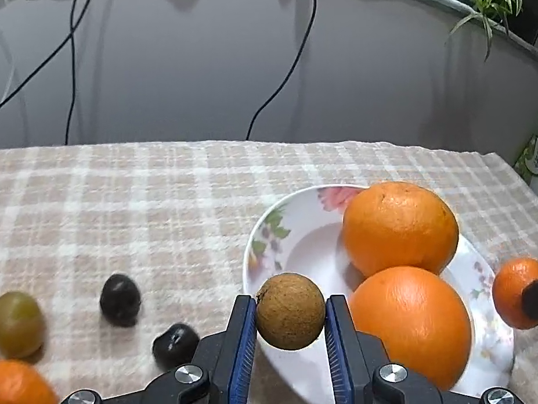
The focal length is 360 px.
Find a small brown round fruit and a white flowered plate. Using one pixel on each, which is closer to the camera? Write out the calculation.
Small brown round fruit: pixel (289, 301), depth ≈ 11.1 cm
White flowered plate: pixel (296, 235), depth ≈ 22.2 cm
Compare the depths: 11.1 < 22.2
Closer: small brown round fruit
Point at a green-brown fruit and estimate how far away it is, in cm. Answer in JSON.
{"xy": [15, 317], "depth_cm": 12.8}
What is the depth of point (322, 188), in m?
0.246
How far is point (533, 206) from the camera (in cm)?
40.9
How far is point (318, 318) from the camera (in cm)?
11.4
